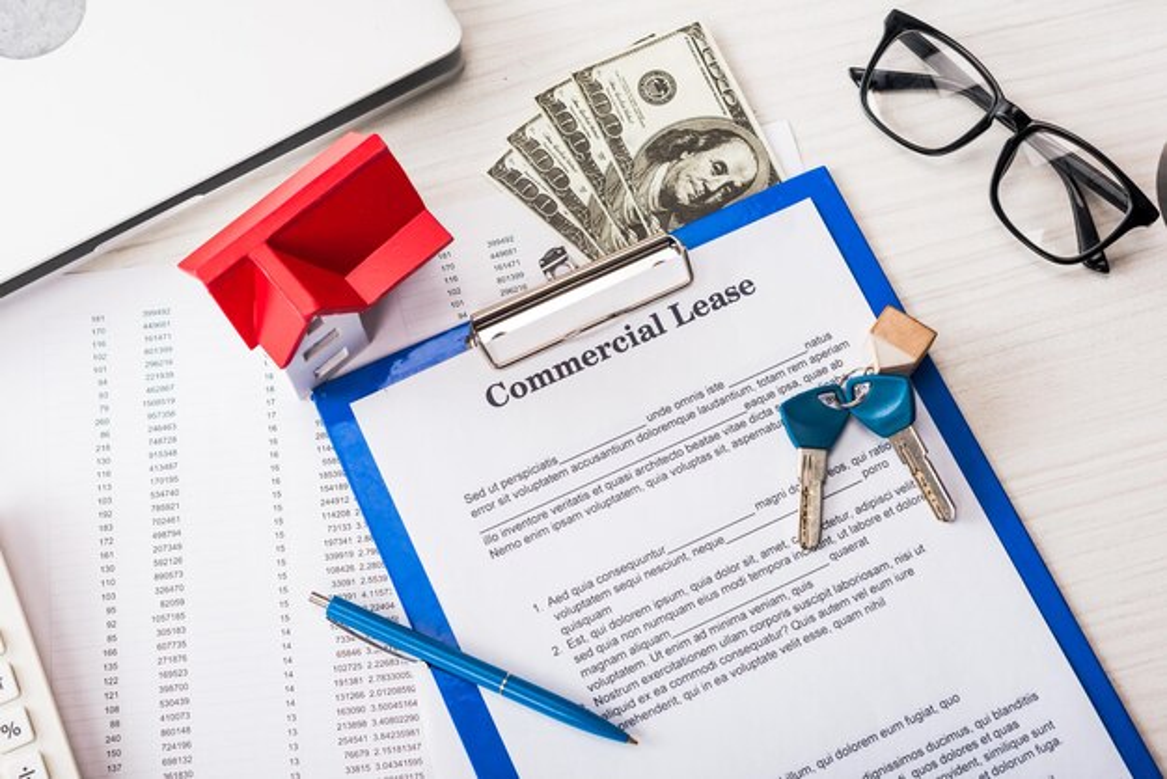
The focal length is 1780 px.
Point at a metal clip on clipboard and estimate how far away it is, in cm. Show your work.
Location: (580, 300)
Opposite edges: (472, 343), (688, 256)
Span in the image = sqrt((688 - 472)**2 + (343 - 256)**2) = 233 px
True span ~ 9.9 cm
Distance from the camera = focal length * true span / span in the image = 1780 * 9.9 / 233 = 75.6 cm
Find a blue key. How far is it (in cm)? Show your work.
Location: (813, 446)
Opposite edges: (806, 548), (817, 388)
Span in the image = sqrt((817 - 806)**2 + (548 - 388)**2) = 160 px
True span ~ 6.7 cm
Distance from the camera = focal length * true span / span in the image = 1780 * 6.7 / 160 = 74.5 cm
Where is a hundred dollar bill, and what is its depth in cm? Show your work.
Location: (677, 127)
Opposite edges: (627, 51), (729, 202)
Span in the image = sqrt((729 - 627)**2 + (202 - 51)**2) = 182 px
True span ~ 7.9 cm
Distance from the camera = focal length * true span / span in the image = 1780 * 7.9 / 182 = 77.3 cm
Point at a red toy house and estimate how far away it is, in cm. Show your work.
Location: (319, 258)
Opposite edges: (243, 340), (401, 170)
Span in the image = sqrt((401 - 243)**2 + (340 - 170)**2) = 232 px
True span ~ 9.2 cm
Distance from the camera = focal length * true span / span in the image = 1780 * 9.2 / 232 = 70.6 cm
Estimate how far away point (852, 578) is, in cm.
73.1
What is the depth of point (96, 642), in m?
0.74
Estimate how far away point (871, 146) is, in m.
0.78
